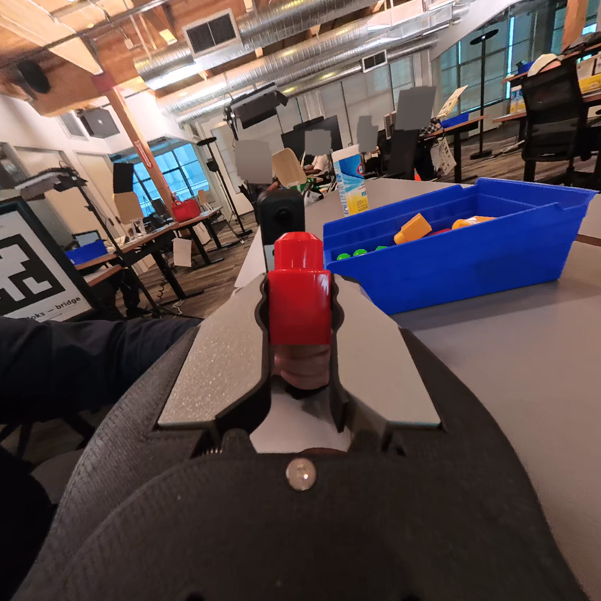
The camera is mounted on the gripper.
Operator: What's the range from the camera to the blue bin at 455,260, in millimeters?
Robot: 296 mm
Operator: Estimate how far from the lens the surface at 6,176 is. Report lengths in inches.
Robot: 128.1 in
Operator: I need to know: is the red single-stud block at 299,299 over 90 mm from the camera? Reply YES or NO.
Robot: YES
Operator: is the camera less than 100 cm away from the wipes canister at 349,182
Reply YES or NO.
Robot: YES
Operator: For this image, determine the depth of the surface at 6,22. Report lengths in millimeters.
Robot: 2582 mm
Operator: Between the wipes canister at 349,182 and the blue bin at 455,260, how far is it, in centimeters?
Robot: 59.1 cm
